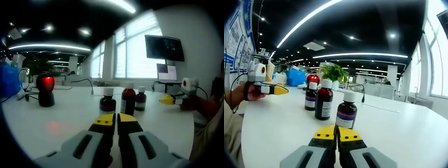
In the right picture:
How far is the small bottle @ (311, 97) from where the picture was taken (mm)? ~277mm
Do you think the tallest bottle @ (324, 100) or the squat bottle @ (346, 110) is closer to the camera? the squat bottle
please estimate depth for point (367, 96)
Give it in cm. ~87.9cm
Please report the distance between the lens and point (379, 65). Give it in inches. ~188.2in
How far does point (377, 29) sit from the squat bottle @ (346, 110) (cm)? ~315.7cm
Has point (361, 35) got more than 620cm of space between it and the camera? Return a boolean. false
